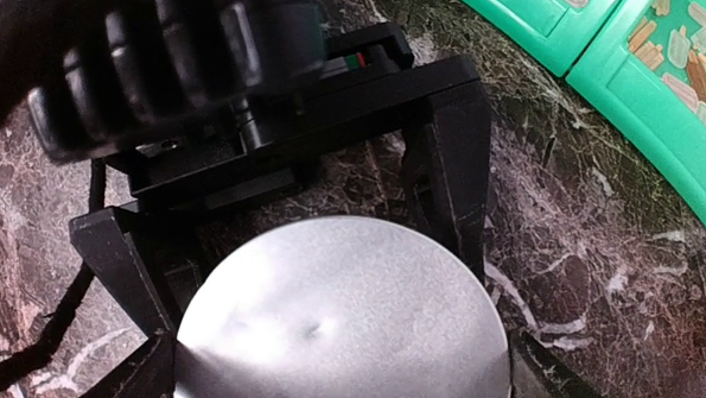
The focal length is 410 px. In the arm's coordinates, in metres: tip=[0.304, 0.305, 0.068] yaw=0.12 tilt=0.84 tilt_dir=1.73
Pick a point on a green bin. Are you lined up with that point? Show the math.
Green bin: at (653, 132)
Going straight down, the gripper lands at: (339, 358)
Offset right in the image ≈ 0.130 m
Offset up in the image ≈ 0.071 m
Image right, in the arm's axes = (cos(yaw), sin(yaw)) = (cos(0.12), sin(0.12)) = (0.993, 0.120)
Image up, in the arm's axes = (-sin(yaw), cos(yaw)) = (-0.120, 0.993)
Move = offset right * image right + offset up * image up = 0.130 * (0.993, 0.120) + 0.071 * (-0.120, 0.993) = (0.121, 0.086) m
Goal = tip + move = (0.304, 0.305) + (0.121, 0.086) = (0.425, 0.391) m
Length of the move = sqrt(0.121^2 + 0.086^2) = 0.148 m
Lined up (within 0.02 m)? 0.148 >= 0.02, so no
